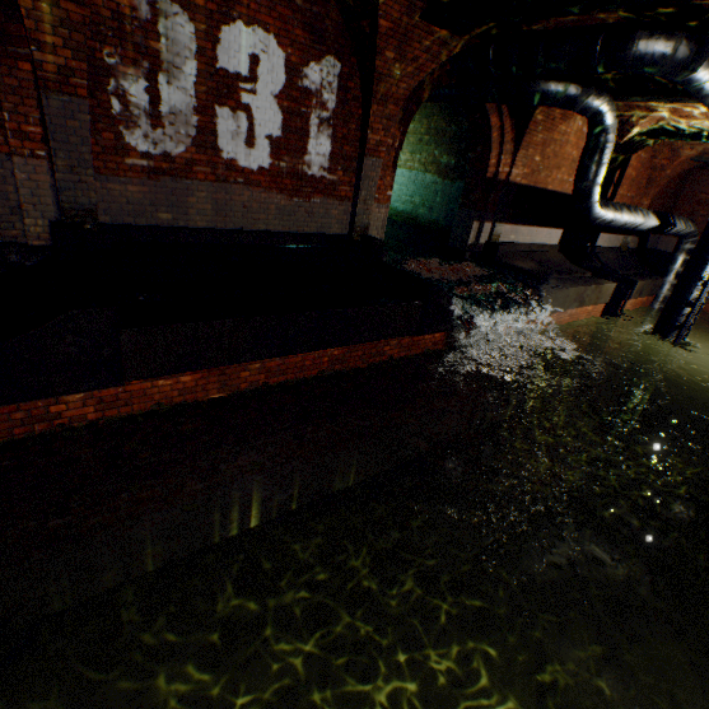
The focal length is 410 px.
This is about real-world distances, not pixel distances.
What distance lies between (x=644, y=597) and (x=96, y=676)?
10.5 m

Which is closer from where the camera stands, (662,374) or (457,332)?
(457,332)

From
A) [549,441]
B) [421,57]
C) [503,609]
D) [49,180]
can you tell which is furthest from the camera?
[549,441]

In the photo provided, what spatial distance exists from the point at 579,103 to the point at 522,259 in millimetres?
5261

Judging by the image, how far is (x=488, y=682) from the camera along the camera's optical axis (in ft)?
22.0

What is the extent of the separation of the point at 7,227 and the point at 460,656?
9673 millimetres

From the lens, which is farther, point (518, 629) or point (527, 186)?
point (527, 186)

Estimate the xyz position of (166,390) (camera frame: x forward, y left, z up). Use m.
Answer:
(5.40, 2.46, -0.47)

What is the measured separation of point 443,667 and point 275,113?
9.84 metres

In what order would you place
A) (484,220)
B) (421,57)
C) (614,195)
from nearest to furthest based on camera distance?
(421,57) → (484,220) → (614,195)

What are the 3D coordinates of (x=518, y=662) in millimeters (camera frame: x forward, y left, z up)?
(6979, -2900, -5423)

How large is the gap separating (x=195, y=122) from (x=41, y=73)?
1859mm

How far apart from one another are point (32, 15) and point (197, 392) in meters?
4.62

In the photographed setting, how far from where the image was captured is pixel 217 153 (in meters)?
6.64

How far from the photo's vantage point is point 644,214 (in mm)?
11622

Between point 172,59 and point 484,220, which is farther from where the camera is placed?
point 484,220

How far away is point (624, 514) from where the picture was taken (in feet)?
34.8

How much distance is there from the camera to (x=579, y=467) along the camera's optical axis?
484 inches

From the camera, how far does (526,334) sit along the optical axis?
10799mm

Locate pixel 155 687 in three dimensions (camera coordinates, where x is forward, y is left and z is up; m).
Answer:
(5.74, 2.80, -4.73)

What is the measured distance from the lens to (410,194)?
13.8 m

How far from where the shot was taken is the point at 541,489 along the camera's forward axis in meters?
11.1

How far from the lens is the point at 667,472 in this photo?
12.2 m
